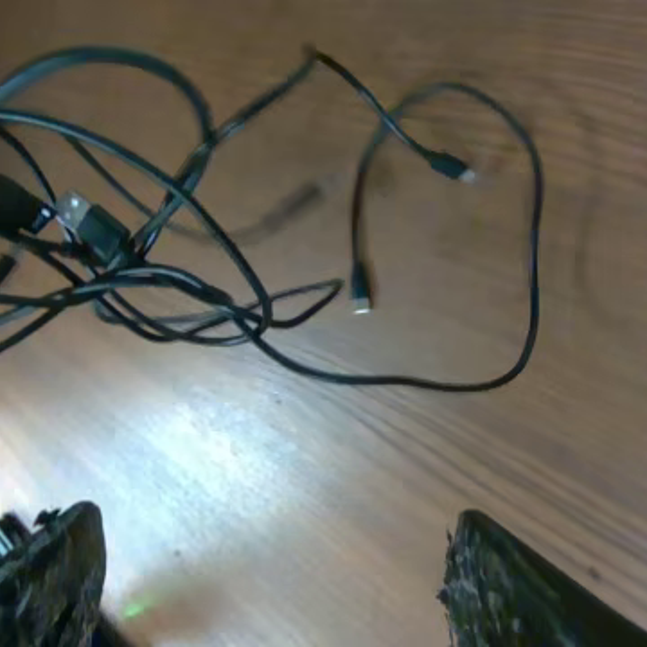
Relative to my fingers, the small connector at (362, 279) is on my right.
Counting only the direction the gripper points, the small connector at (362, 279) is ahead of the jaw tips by two hundred forty-six millimetres.
